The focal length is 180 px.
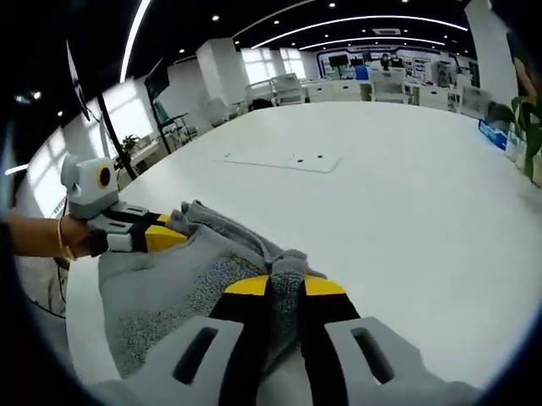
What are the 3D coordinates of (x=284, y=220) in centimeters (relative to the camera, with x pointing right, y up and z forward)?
(0.4, -2.4, 19.1)

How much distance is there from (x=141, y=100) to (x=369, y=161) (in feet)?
17.37

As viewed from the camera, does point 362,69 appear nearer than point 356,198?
No

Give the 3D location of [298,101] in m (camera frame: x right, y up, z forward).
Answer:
(0.275, 1.472, 2.457)

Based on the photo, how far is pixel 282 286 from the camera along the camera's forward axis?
9.7cm

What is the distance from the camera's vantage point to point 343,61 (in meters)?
4.00

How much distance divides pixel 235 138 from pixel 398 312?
0.58m

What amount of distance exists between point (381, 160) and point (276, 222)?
18.5cm

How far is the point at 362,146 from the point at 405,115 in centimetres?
31.1

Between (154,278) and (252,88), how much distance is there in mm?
3110

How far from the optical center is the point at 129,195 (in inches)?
16.90

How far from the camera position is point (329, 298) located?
78 millimetres

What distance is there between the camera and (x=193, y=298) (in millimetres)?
109

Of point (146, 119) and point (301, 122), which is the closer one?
point (301, 122)

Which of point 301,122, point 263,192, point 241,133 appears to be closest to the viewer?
point 263,192

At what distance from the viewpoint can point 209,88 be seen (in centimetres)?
371.1

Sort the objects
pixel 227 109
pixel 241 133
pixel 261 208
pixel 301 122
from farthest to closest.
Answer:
pixel 227 109
pixel 241 133
pixel 301 122
pixel 261 208

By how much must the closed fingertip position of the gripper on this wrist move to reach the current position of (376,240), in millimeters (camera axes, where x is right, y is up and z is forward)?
(73, 17, 12)

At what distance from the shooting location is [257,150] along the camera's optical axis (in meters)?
0.38

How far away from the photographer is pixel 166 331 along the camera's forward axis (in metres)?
0.09

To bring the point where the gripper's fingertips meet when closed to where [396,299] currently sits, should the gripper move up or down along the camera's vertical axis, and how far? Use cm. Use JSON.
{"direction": "down", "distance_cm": 1.8}

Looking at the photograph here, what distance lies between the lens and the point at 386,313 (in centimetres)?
8.8

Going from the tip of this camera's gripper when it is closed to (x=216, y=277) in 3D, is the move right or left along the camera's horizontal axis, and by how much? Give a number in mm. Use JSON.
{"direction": "left", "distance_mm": 60}

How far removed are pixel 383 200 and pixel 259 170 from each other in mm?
201

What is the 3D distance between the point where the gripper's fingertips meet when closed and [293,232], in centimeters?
5.1

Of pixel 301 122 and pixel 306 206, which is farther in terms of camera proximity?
pixel 301 122

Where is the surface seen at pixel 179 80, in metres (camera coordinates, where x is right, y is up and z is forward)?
(-2.725, 3.141, 3.495)
